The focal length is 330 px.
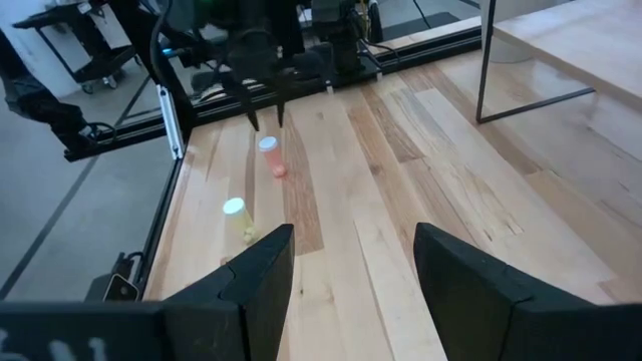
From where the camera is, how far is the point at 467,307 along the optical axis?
0.073 metres

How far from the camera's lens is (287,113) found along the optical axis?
26.55 inches

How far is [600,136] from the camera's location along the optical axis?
0.431 meters

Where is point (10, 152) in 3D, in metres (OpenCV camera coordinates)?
(-2.888, -0.276, 2.969)

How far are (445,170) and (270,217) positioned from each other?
0.829 feet

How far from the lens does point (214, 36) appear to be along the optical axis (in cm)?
104.4

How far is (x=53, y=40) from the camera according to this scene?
3.616 meters

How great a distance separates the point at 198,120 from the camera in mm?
725

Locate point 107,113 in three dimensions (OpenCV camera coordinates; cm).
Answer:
(-229.3, -73.2, 342.2)

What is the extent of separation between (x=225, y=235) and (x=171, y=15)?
28.4 centimetres

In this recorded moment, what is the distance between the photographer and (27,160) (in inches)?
112.09

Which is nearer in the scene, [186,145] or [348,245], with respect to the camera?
[348,245]

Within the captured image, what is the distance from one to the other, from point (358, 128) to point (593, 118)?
13.47 inches

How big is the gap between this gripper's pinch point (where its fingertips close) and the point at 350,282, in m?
0.265

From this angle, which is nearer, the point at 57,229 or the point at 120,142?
the point at 120,142

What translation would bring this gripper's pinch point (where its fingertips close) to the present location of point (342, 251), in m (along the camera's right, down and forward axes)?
(0.012, 0.063, 0.282)

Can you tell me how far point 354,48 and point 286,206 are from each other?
374mm

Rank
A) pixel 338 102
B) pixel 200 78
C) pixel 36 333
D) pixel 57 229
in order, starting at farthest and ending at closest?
pixel 57 229 → pixel 338 102 → pixel 200 78 → pixel 36 333

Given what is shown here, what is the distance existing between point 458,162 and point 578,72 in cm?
17.8

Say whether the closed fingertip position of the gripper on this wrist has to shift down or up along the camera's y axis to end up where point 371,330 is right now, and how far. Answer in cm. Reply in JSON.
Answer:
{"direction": "down", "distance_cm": 12.4}

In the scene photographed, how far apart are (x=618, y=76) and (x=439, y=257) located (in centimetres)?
31.4

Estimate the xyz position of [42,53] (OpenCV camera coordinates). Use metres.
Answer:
(-3.122, -1.433, 3.575)

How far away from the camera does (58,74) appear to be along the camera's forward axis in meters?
3.719

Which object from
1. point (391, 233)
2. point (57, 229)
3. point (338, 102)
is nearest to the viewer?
point (391, 233)

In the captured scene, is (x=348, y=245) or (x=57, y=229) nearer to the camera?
(x=348, y=245)

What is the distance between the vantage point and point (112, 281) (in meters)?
0.365

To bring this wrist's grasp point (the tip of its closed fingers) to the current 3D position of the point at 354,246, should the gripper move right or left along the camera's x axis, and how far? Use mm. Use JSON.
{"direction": "right", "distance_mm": 26}
